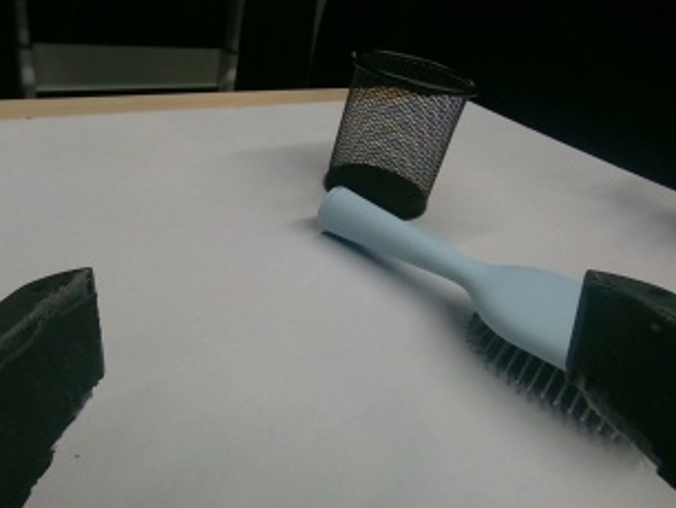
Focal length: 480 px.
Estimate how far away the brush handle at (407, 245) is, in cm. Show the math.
True size ≈ 10.3 cm
Endpoints: (322, 203), (477, 280)
Apparent size = √((477 − 322)² + (280 − 203)²) = 173 px
Distance from the camera = focal length × true size / apparent size = 480 × 10.3 / 173 = 28.6 cm
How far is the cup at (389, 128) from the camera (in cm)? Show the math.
True size ≈ 7.3 cm
Endpoints: (346, 112), (445, 150)
Apparent size = √((445 − 346)² + (150 − 112)²) = 106 px
Distance from the camera = focal length × true size / apparent size = 480 × 7.3 / 106 = 33.1 cm
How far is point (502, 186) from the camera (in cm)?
45.5
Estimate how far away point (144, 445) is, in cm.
17.0
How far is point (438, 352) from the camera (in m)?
0.244
